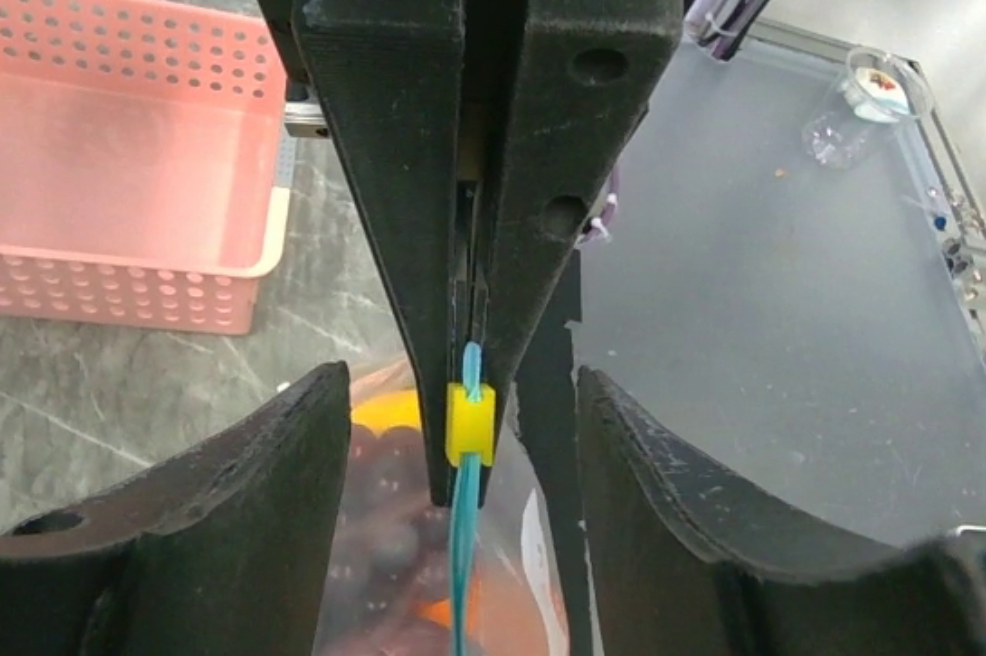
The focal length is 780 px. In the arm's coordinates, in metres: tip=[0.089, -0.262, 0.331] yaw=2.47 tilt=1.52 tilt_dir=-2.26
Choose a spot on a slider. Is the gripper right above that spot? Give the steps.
Slider: pixel (467, 425)
Spot straight below the gripper: (461, 383)
Offset right in the picture: about 0.002 m
Offset up in the picture: about -0.007 m
Picture right, in the arm's axes = (cos(yaw), sin(yaw)) = (cos(2.47), sin(2.47)) = (-0.783, 0.622)
Picture up, in the arm's axes = (-sin(yaw), cos(yaw)) = (-0.622, -0.783)
Move = offset right * picture right + offset up * picture up = 0.002 * (-0.783, 0.622) + (-0.007) * (-0.622, -0.783) = (0.003, 0.007) m
Goal = tip + move = (0.089, -0.262) + (0.003, 0.007) = (0.092, -0.255) m
Length of the move = sqrt(0.003^2 + 0.007^2) = 0.008 m
Lined up (within 0.02 m)? 0.008 < 0.02, so yes
